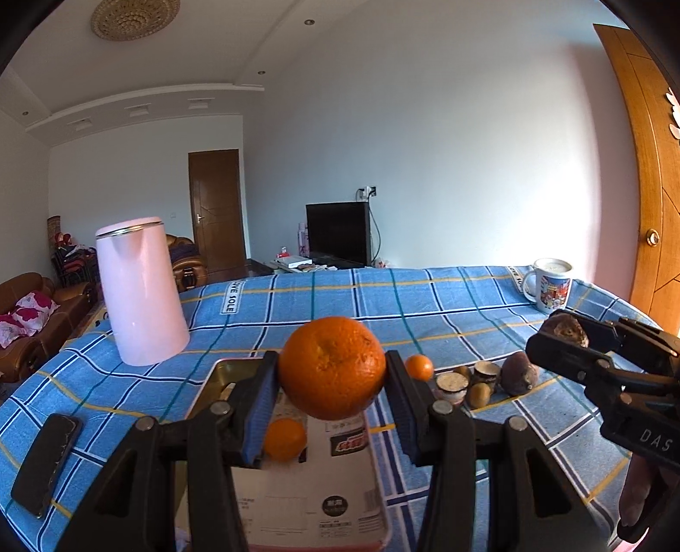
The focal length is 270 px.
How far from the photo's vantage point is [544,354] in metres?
0.107

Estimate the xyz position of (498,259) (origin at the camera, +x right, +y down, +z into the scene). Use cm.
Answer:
(82.4, -9.6, 119.2)

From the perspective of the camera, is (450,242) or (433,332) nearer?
(433,332)

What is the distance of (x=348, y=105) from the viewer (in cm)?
181.5

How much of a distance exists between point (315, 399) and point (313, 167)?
100.29 inches

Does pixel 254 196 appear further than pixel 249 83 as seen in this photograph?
Yes

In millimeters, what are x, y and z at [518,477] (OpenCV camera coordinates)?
(47, 51, 41)

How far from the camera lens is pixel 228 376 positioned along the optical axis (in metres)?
0.265

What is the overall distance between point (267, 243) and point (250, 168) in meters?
1.329

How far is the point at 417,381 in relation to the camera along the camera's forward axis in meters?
0.091

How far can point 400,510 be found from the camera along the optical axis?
5.02 inches

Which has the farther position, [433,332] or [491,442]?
[433,332]

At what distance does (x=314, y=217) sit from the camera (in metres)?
2.179

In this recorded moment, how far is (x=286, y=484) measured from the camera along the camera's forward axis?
15.4 cm

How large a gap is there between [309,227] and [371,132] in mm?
984

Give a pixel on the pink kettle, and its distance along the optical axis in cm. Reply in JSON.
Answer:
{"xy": [139, 292], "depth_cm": 29.5}

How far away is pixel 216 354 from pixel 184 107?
14.163 ft

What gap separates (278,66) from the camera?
244.8 centimetres
